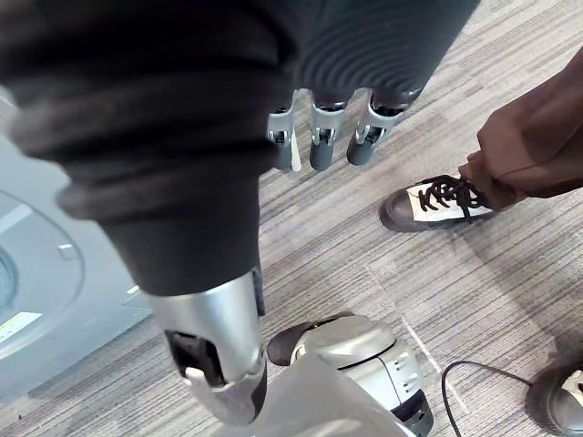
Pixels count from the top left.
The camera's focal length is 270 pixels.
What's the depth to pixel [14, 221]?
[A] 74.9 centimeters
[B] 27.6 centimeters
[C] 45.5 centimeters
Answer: B
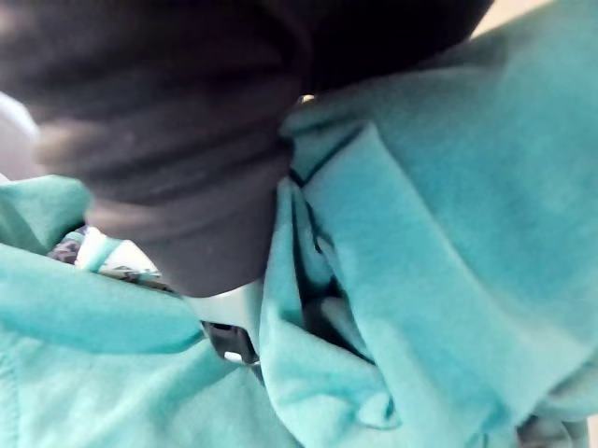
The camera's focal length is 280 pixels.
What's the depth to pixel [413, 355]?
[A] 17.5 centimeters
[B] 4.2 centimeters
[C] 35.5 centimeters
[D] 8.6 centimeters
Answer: D
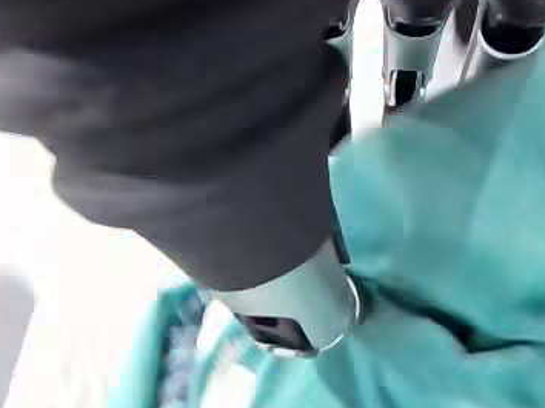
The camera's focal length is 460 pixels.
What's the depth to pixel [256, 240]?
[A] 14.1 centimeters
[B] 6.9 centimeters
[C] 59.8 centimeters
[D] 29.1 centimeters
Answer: B
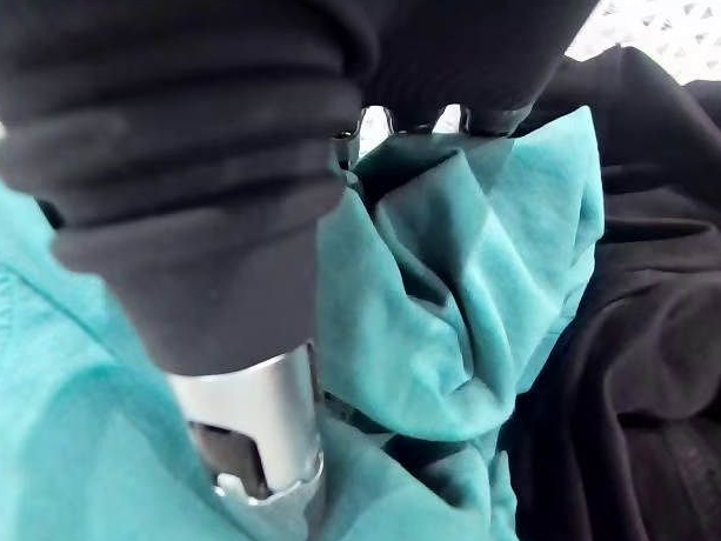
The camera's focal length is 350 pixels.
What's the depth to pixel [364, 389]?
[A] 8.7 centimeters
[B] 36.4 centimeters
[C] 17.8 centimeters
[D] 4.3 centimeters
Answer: A
